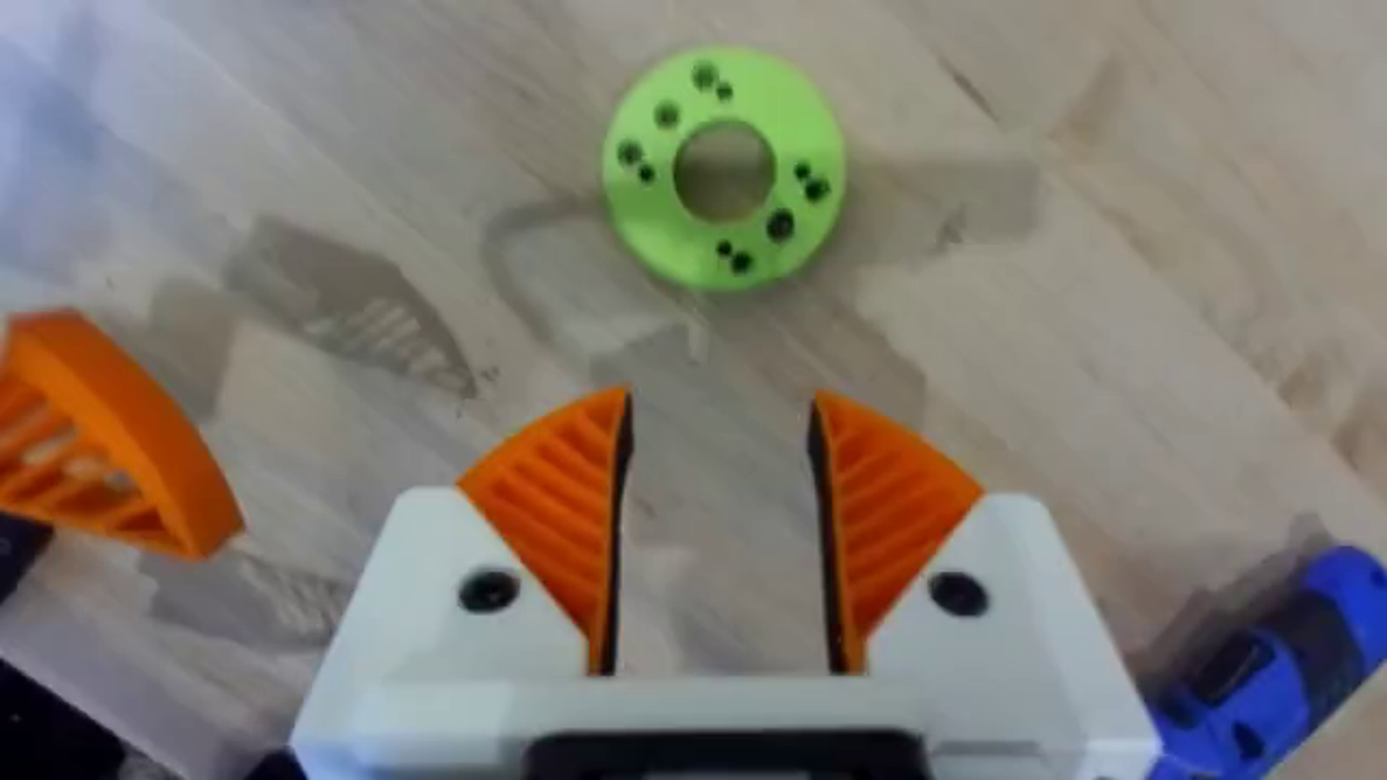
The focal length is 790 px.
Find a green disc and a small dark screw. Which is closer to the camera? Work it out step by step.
Green disc: pixel (716, 87), depth ≈ 28.0 cm
Small dark screw: pixel (488, 592), depth ≈ 13.9 cm
Depths: 13.9 < 28.0
Closer: small dark screw
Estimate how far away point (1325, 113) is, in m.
0.306
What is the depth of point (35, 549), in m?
0.336
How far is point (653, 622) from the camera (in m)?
0.354
